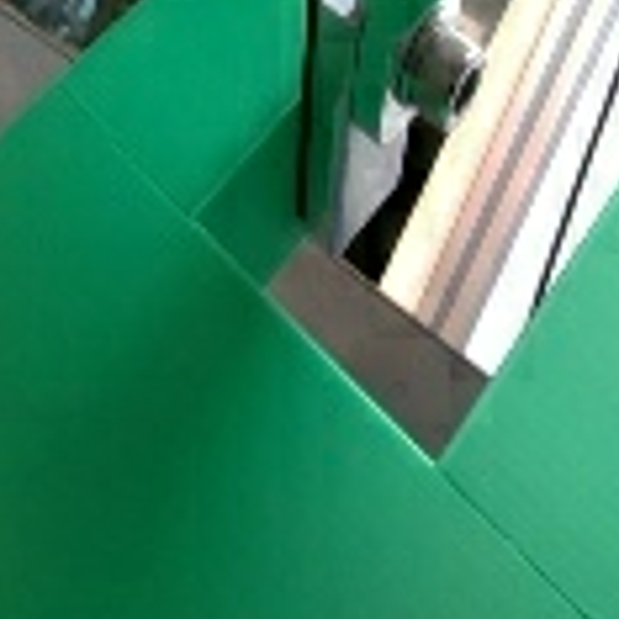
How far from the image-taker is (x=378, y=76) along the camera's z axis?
0.119m

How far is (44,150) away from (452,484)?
6.5cm

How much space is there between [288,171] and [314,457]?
1.63 inches

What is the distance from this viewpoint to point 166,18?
12.6cm

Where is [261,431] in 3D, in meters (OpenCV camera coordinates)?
(-0.006, 0.011, 0.102)

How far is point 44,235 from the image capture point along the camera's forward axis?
0.109 metres

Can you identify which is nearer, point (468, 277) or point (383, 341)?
point (383, 341)

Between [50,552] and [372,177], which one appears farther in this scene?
[372,177]

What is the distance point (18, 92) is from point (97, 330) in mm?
458

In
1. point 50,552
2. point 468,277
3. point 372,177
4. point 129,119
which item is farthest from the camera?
point 468,277

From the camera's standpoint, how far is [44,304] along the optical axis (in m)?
0.105

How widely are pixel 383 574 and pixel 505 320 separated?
0.657m

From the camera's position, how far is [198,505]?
0.098 meters

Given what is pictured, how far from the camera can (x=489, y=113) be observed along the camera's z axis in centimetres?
77.3

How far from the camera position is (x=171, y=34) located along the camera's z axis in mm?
125

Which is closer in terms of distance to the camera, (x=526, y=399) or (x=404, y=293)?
(x=526, y=399)

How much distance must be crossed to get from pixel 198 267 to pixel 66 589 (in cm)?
3.5

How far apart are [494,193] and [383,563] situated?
0.654 m

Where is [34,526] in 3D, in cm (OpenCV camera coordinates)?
(-3.2, 1.9, 9.5)

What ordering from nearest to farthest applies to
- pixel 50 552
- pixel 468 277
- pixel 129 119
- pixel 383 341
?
1. pixel 50 552
2. pixel 129 119
3. pixel 383 341
4. pixel 468 277

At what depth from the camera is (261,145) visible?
0.119 metres

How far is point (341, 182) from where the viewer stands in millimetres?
132

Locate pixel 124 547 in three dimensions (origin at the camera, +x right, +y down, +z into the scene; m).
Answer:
(-0.022, 0.021, 0.095)
